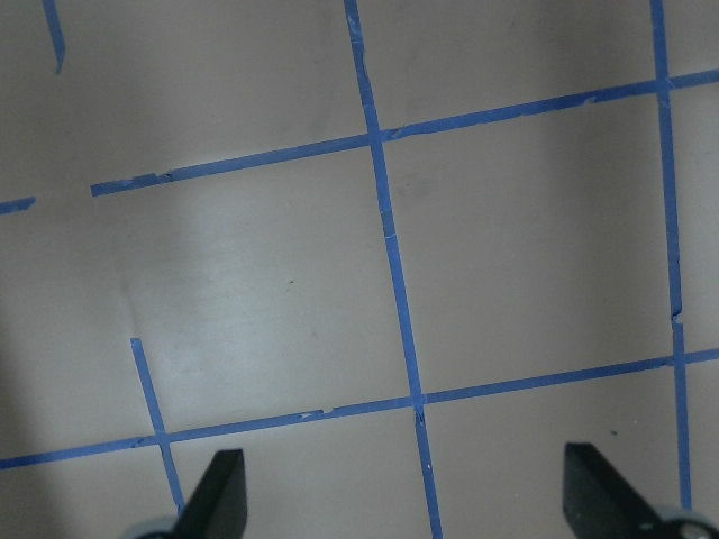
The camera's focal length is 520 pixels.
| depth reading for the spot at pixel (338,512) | 50.8 cm |
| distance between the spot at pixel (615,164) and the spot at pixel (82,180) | 45.3 cm |
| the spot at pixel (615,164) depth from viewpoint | 43.5 cm |
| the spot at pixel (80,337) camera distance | 48.0 cm |
